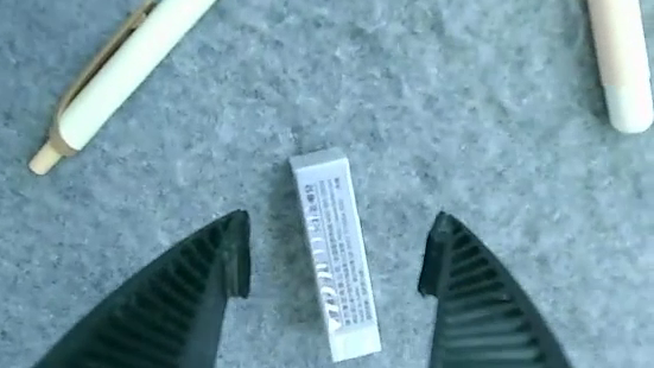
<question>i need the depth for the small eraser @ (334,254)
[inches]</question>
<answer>6 in</answer>
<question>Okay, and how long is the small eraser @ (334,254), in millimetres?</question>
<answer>61 mm</answer>
